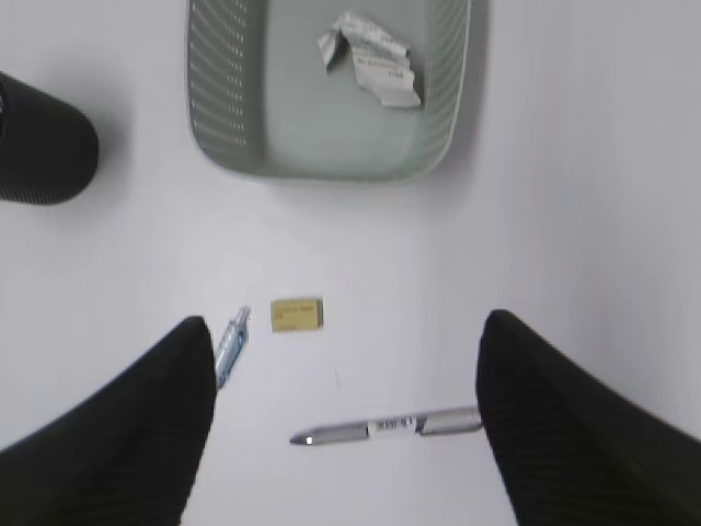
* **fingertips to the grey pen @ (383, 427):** 28 millimeters right, 199 millimeters down, 188 millimeters forward
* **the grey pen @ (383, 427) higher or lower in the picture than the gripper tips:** lower
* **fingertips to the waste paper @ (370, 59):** 22 millimeters right, 34 millimeters up, 295 millimeters forward
